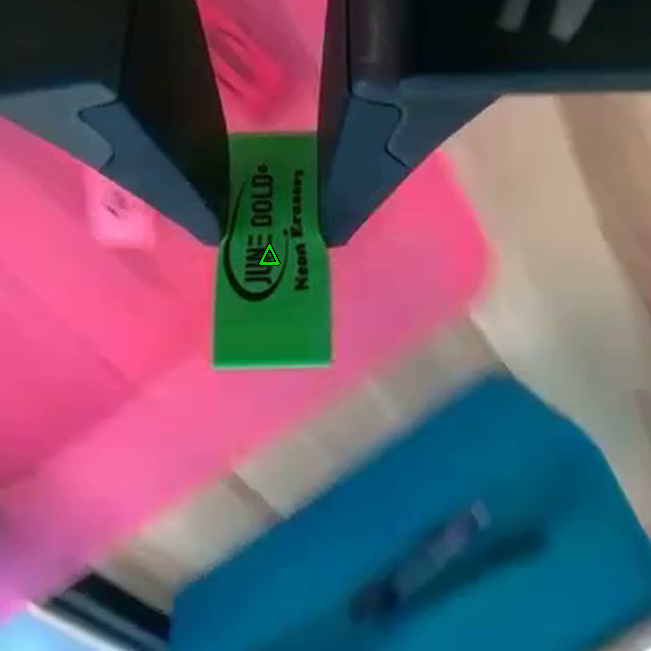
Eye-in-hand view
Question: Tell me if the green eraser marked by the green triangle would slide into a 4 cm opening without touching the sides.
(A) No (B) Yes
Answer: B

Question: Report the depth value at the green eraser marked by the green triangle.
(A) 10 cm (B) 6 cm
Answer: A

